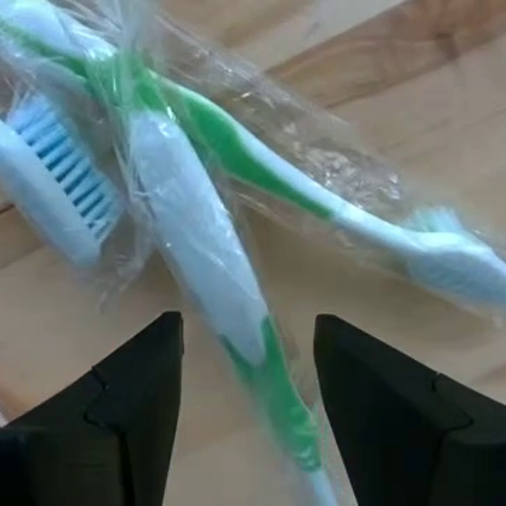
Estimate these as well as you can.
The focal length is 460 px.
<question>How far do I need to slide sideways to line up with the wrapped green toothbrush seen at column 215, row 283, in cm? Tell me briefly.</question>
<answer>Close to 0.8 centimeters to the left.</answer>
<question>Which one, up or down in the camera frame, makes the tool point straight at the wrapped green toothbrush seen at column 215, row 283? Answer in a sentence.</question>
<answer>Go up to aim at the wrapped green toothbrush seen at column 215, row 283.</answer>
